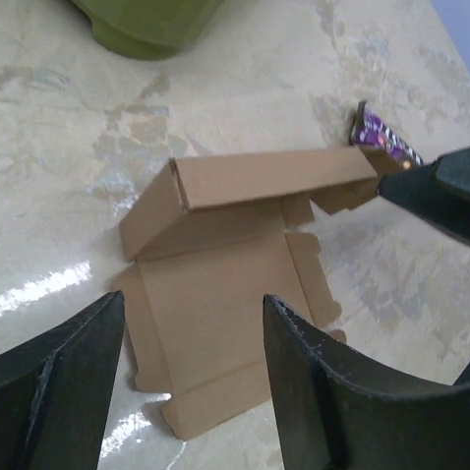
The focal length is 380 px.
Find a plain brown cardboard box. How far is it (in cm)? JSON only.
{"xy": [205, 240], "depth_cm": 25.9}
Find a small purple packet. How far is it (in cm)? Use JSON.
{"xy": [370, 132], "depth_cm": 35.7}
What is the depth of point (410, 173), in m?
0.231
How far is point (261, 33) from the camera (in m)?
0.354
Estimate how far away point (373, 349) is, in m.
0.308
